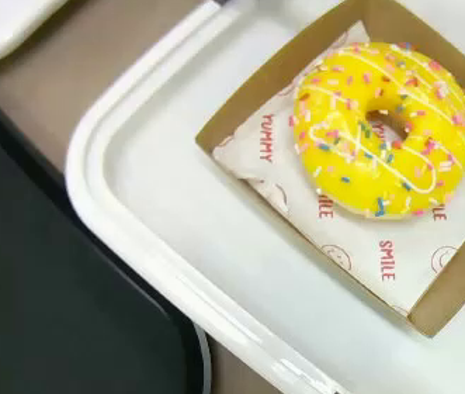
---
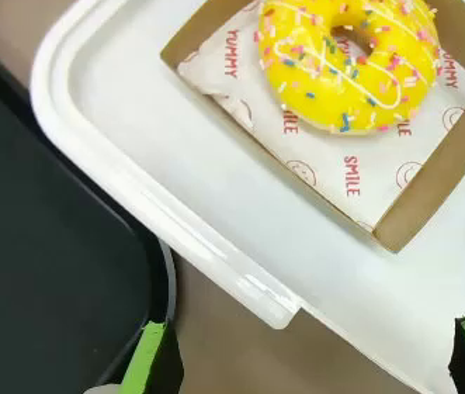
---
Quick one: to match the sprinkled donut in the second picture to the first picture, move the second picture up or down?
Down.
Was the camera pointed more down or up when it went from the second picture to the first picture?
Up.
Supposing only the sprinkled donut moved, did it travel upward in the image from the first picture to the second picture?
Yes.
